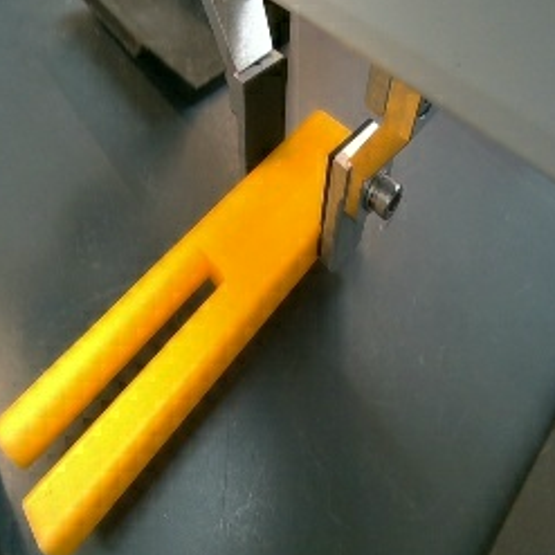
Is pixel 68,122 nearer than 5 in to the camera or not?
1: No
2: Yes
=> 1
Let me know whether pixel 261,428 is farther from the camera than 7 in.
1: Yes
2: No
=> 2
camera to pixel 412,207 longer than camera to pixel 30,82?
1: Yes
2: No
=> 2
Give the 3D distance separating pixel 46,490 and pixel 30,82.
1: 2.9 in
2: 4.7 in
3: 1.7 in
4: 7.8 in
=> 4
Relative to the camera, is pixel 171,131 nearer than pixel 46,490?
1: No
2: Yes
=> 1
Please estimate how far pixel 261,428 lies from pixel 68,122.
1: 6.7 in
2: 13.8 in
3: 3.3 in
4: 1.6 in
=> 1
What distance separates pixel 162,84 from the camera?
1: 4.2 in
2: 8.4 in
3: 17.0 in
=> 2
